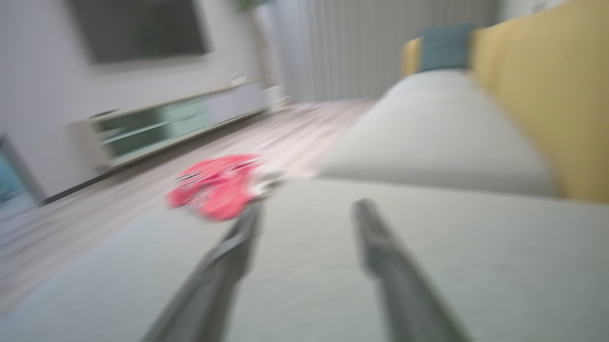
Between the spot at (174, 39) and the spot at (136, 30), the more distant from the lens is the spot at (174, 39).
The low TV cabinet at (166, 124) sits 2.07 metres from the camera.
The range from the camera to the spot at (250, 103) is 2.97 metres.
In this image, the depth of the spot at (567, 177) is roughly 0.46 metres.
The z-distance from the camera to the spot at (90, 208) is 1.46 metres.
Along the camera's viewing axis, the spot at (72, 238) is 1.17 metres out.
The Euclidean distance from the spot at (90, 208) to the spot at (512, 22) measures 2.66 metres.
